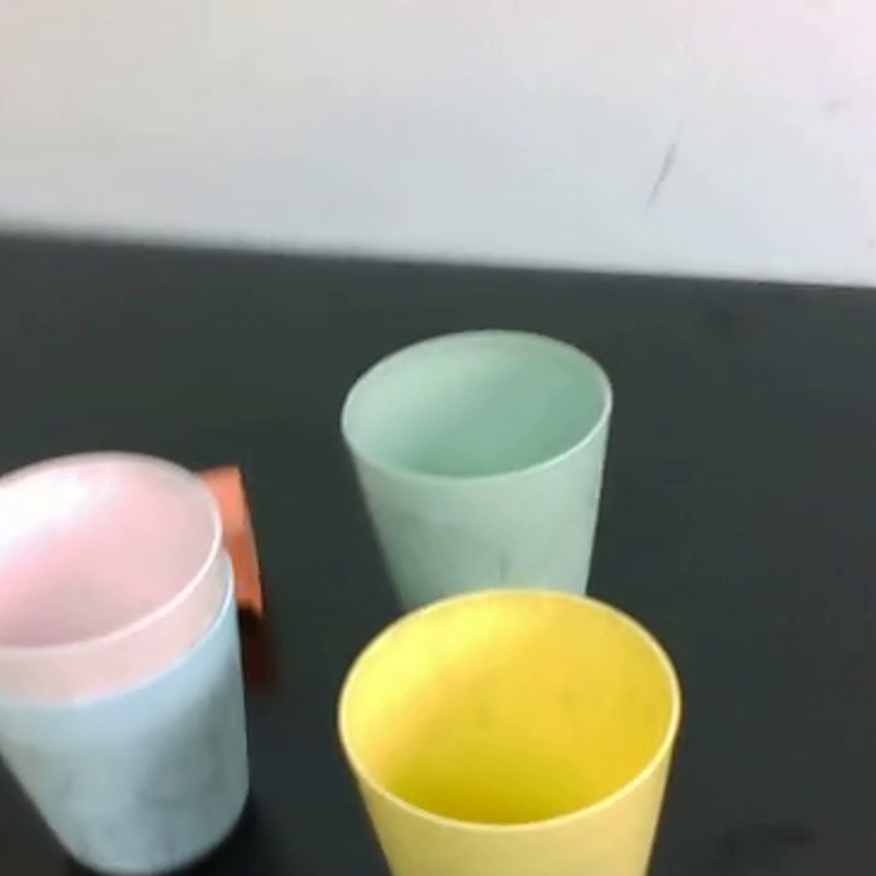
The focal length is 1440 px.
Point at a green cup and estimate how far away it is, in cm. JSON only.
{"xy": [472, 429], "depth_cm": 45.7}
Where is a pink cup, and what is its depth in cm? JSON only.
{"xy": [68, 575], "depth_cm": 39.4}
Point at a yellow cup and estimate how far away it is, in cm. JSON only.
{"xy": [506, 716], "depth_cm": 37.9}
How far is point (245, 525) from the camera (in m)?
0.483
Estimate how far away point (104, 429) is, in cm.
57.4
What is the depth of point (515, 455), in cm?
45.9
